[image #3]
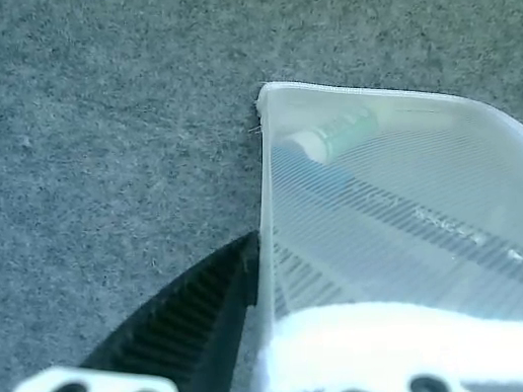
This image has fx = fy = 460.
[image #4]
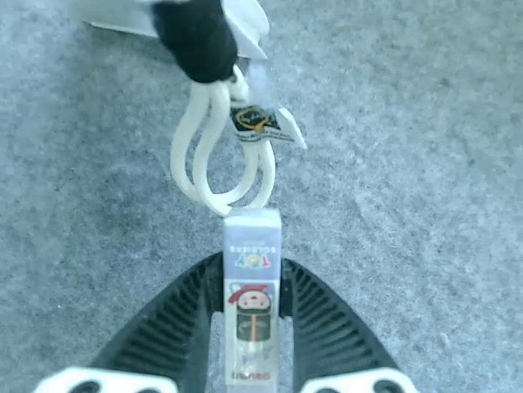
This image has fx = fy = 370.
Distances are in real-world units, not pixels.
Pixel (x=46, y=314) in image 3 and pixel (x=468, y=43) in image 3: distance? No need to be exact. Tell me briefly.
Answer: About 28 centimetres, straight-line.
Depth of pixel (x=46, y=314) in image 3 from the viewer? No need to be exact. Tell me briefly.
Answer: About 27 centimetres.
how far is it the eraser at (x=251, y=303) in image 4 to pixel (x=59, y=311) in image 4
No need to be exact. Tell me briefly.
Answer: Looks like 15 centimetres.
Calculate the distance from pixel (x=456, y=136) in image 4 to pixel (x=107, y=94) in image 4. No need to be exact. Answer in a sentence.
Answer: That's roughly 22 centimetres.
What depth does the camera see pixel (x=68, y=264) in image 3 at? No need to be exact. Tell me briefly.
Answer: Close to 27 centimetres.
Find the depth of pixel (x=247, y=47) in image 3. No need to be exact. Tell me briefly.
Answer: Roughly 25 centimetres.
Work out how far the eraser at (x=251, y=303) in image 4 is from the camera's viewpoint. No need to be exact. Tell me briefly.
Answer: Depth: 11 centimetres.
